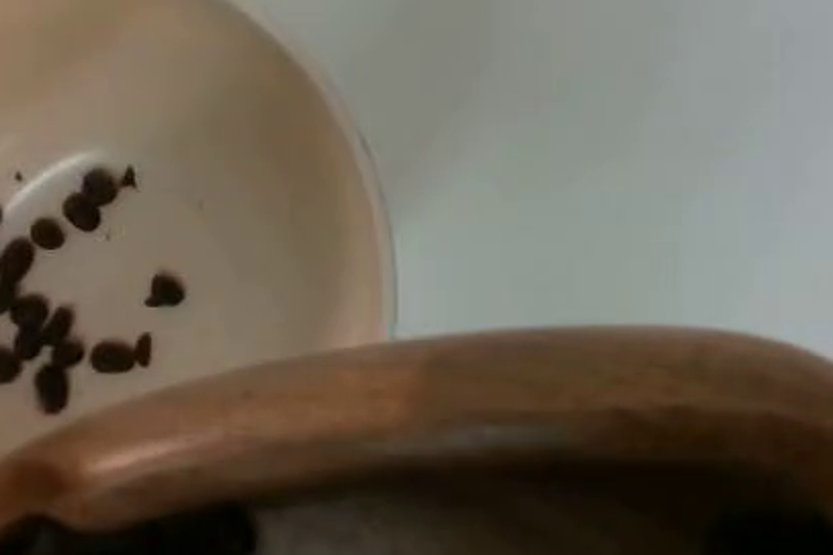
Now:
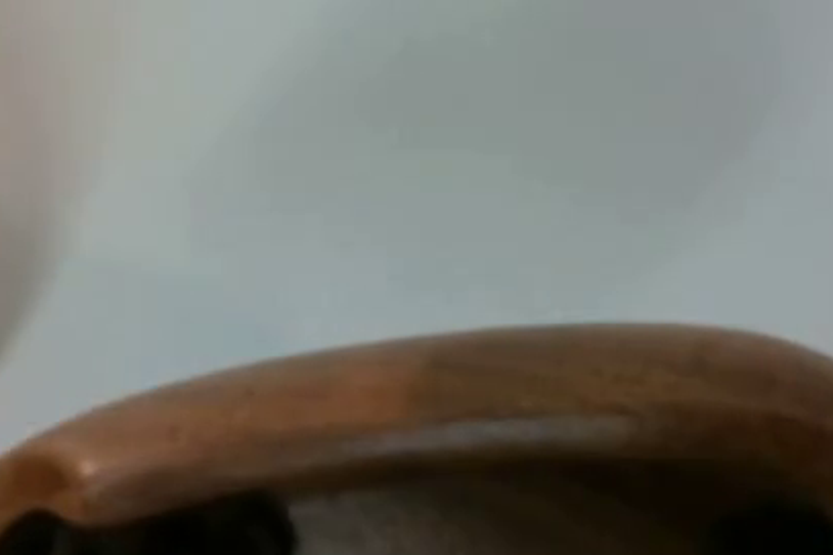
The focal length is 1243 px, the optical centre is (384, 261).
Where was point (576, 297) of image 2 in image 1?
hidden
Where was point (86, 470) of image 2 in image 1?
moved
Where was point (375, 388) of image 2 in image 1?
moved
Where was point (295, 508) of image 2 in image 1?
moved
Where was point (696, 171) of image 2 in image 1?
[610, 278]
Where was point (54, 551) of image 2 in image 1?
on the gripper
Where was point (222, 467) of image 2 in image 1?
on the gripper
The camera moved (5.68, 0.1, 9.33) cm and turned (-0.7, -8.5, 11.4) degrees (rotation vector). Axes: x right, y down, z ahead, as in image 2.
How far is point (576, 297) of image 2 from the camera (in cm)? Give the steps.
In image 1: hidden, so can't triangulate
Depth by eye ≈ 28.9 cm
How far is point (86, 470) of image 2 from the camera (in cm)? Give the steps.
In image 1: it moved, so can't triangulate
Depth by eye ≈ 10.0 cm
